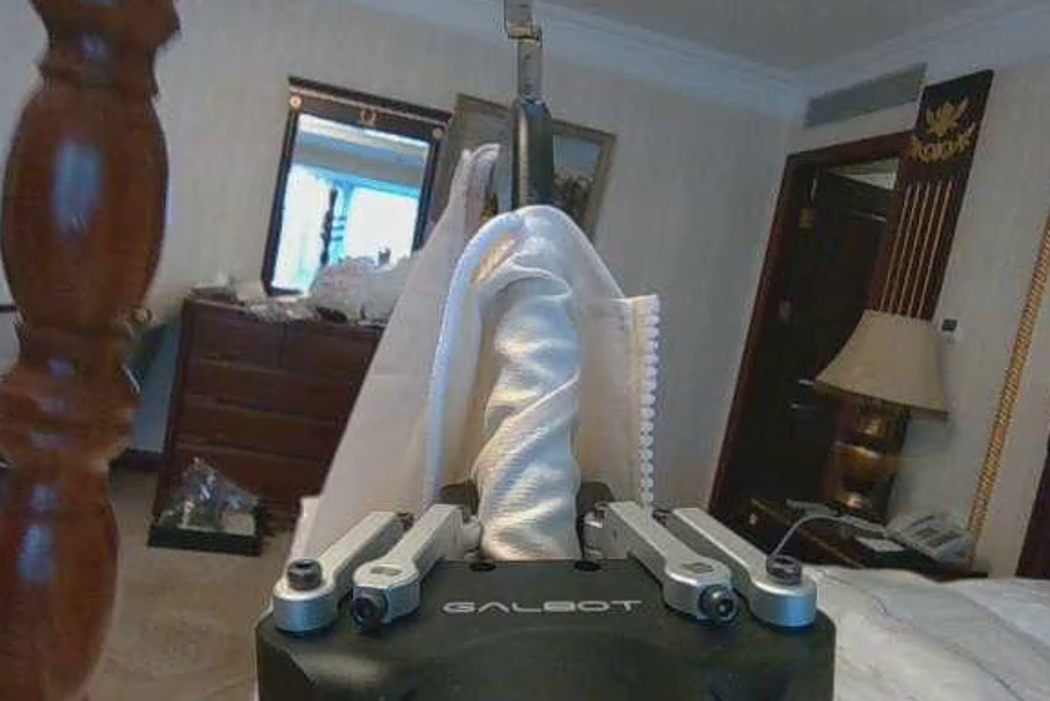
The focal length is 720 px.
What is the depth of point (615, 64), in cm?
355.8
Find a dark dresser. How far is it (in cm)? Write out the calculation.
Pixel: (266, 388)
Opposite edges: (256, 493), (281, 322)
Apparent span = sqrt((281 - 256)^2 + (493 - 322)^2) = 173 px
Physical span: about 71.7 cm
Depth = focal length * physical span / apparent span = 720 * 71.7 / 173 = 298.4 cm
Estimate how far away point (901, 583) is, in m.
1.744
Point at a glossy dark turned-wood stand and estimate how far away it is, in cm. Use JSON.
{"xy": [84, 192], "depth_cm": 36.4}
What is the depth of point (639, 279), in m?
3.720
